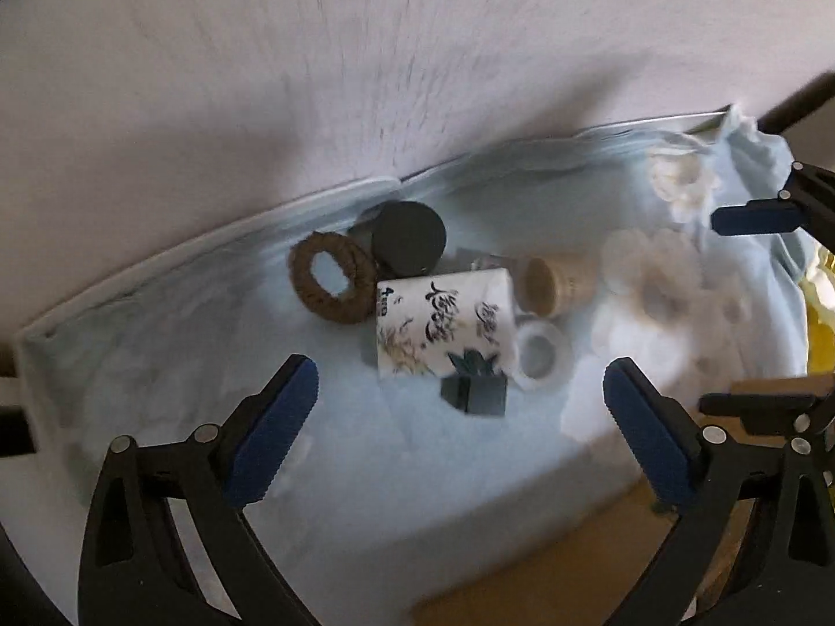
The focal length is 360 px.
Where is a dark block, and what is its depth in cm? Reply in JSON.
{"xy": [475, 395], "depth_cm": 16.8}
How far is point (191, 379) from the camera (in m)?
0.135
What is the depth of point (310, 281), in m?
0.159
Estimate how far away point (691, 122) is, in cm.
25.6
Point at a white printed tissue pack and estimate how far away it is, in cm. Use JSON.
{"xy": [443, 332], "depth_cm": 15.4}
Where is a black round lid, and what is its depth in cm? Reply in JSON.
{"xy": [408, 239], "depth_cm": 16.2}
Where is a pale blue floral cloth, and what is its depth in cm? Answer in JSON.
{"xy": [174, 346], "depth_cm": 13.5}
